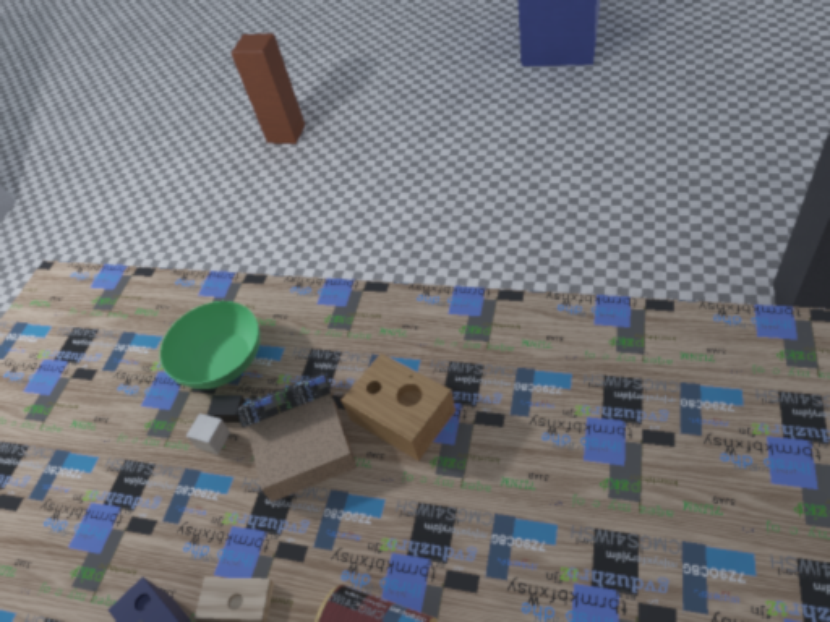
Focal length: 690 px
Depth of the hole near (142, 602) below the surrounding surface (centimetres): 0.6
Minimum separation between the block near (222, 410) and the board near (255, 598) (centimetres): 20.4
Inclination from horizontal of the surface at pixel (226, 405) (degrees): 2
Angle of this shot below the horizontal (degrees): 50
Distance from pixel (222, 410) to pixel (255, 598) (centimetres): 25.0
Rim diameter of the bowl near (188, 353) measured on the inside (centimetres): 13.7
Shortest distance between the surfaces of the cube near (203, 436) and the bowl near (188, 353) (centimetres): 3.9
